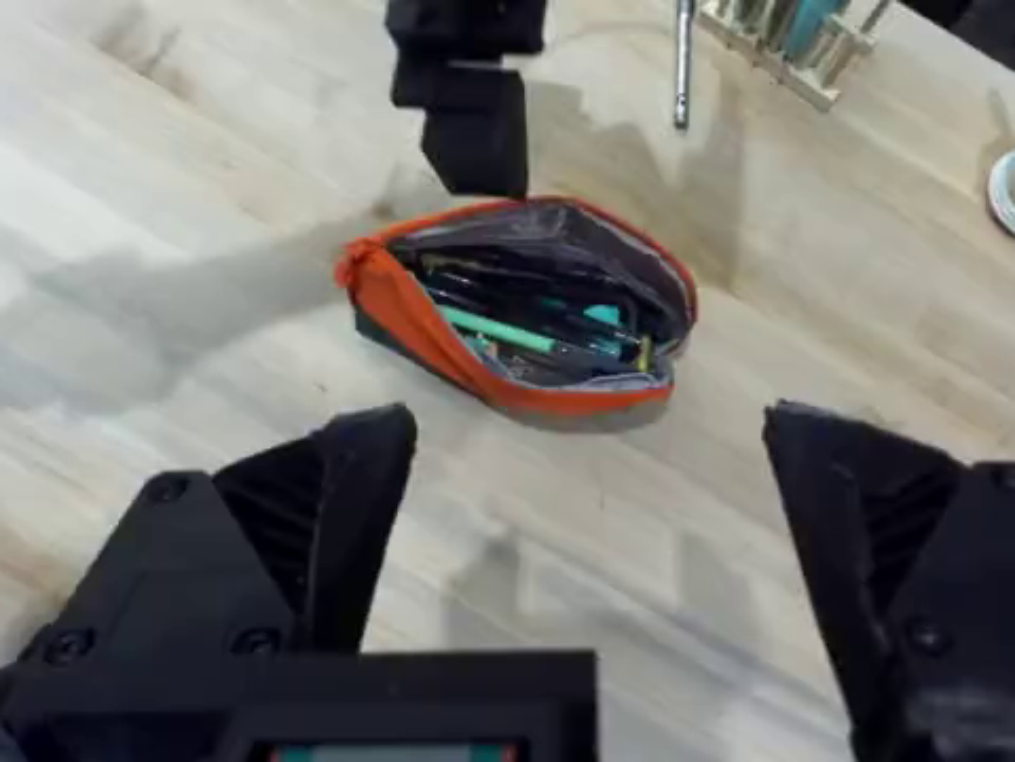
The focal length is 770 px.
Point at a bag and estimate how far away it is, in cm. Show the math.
Location: (512, 379)
Edge pixels: (352, 305), (696, 305)
Size in pixels = 696 - 352 = 344 px
Physical size ≈ 22.2 cm
Depth = focal length × physical size / size in pixels = 770 × 22.2 / 344 = 49.7 cm
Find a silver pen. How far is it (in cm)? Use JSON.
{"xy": [681, 62], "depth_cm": 60.8}
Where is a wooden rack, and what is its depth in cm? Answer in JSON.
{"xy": [787, 39], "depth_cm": 57.7}
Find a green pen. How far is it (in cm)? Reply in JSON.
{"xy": [529, 335], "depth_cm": 50.5}
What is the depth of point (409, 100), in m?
0.33
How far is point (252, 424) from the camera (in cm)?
50.2
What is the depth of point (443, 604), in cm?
49.4
